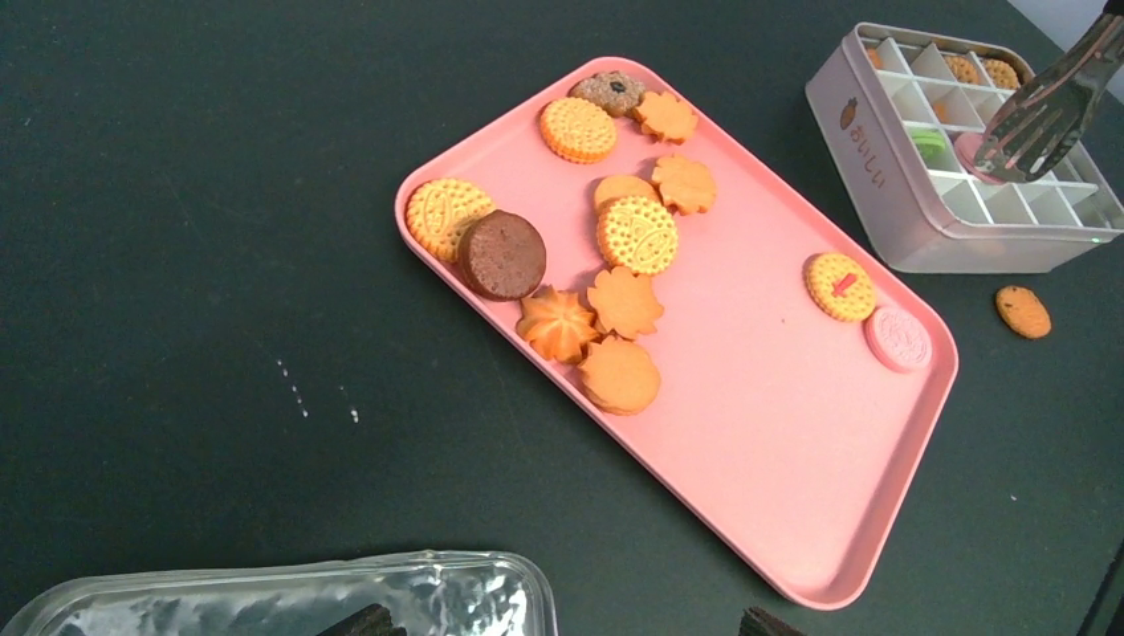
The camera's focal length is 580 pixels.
Moving rightward in the image from the pale pink cookie seen at 899,341, is the gripper heading away from or toward the orange cookie seen at 575,125?
away from
If objects are stored in an array ordered by image column, with index 0 at the left, which gets the last index: the dark brown cookie seen at 501,248 or the pale pink cookie seen at 899,341?
the pale pink cookie
